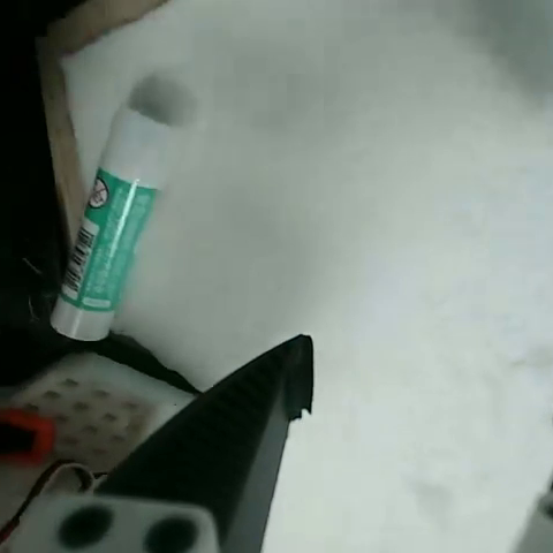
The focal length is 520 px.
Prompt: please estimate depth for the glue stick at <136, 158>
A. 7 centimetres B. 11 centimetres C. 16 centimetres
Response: C

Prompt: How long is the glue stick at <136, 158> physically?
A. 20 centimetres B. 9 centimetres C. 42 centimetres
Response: B

